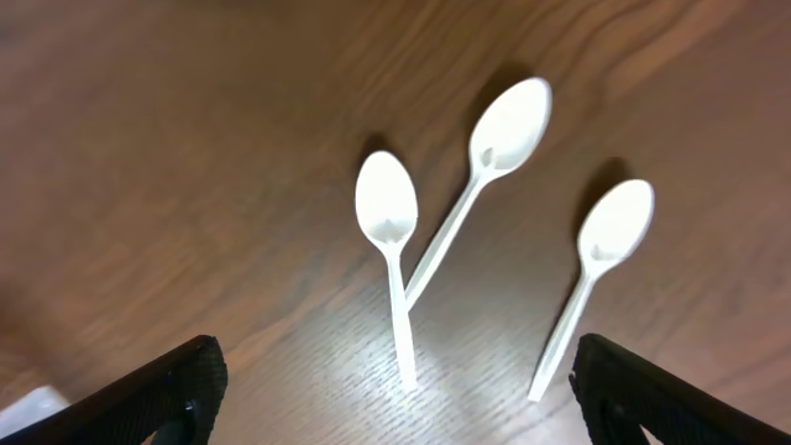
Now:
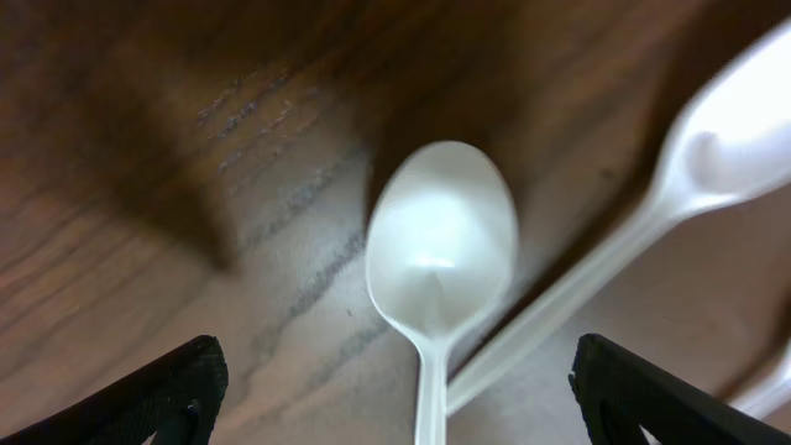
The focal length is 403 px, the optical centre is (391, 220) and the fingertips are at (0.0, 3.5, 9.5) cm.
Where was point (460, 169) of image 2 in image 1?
[389, 167]
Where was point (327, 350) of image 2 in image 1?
[345, 266]
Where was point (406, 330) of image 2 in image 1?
[378, 243]
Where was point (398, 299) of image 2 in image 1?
[373, 229]
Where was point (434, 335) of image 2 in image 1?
[391, 244]
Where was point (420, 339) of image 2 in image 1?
[385, 247]
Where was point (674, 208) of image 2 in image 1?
[483, 179]
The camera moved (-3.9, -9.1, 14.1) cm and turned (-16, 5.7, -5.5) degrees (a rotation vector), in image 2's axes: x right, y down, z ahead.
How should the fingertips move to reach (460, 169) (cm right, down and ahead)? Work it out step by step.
In image 1: (389, 167)
Lens distortion: small
Without the rotation = (389, 167) rotated by (16, -5.7, 5.5) degrees = (358, 42)
Parallax in y = 42 - 169 = -127 px
Pixels from centre = 42 - 220 = -178 px
Depth = (focal length * move down - pixels from centre * move ahead) / parallax = (403 * (-9.1) - (-178) * 14.1) / (-127) = (-3667.3 - (-2509.8)) / (-127) = -1157.5 / (-127) = 9.1 cm
Right of the camera = (x - centre x) * depth / focal length = (460 - 391) * 9.1 / 403 = 1.6 cm
Down from the camera = (y - centre y) * depth / focal length = (169 - 220) * 9.1 / 403 = -1.2 cm
From the fingertips = (right, down, depth) - fingertips = (1.6, -1.2, 9.1) - (0.0, 3.5, 9.5) = (1.6, -4.7, -0.4) cm
Is that point where the fingertips would close? no
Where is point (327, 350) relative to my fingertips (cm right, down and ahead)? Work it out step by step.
In image 1: (345, 266)
Lens distortion: small
Without the rotation = (345, 266) rotated by (16, -5.7, 5.5) degrees = (304, 146)
Parallax in y = 146 - 350 = -204 px
Pixels from centre = 146 - 220 = -74 px
Depth = (focal length * move down - pixels from centre * move ahead) / parallax = (403 * (-9.1) - (-74) * 14.1) / (-204) = (-3667.3 - (-1043.4)) / (-204) = -2623.9 / (-204) = 12.9 cm
Right of the camera = (x - centre x) * depth / focal length = (327 - 391) * 12.9 / 403 = -2.0 cm
Down from the camera = (y - centre y) * depth / focal length = (350 - 220) * 12.9 / 403 = 4.2 cm
From the fingertips = (right, down, depth) - fingertips = (-2.0, 4.2, 12.9) - (0.0, 3.5, 9.5) = (-2.0, 0.7, 3.4) cm
Is that point where the fingertips would close? no
